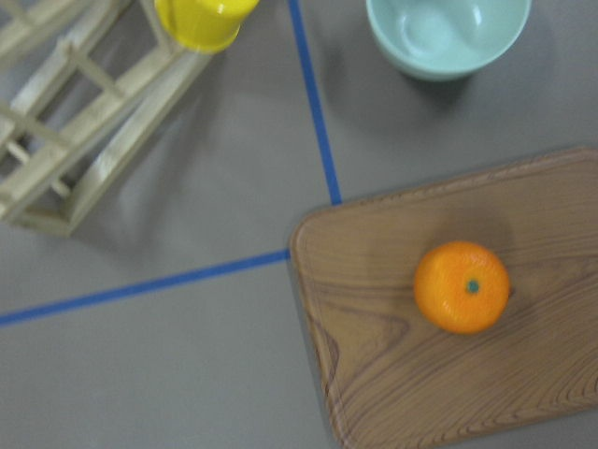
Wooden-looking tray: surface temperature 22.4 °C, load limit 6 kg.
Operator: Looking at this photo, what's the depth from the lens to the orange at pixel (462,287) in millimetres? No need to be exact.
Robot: 331 mm
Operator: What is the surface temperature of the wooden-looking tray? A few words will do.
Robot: 22.4 °C
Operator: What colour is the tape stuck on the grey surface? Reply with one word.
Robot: Blue
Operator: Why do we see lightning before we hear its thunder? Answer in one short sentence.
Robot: Light travels much faster than sound.
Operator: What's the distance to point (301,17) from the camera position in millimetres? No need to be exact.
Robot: 424 mm
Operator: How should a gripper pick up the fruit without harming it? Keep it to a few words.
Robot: Grip gently around its sides
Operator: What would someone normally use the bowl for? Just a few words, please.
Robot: Holding food or soup
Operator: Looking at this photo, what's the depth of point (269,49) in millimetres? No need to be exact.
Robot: 422 mm
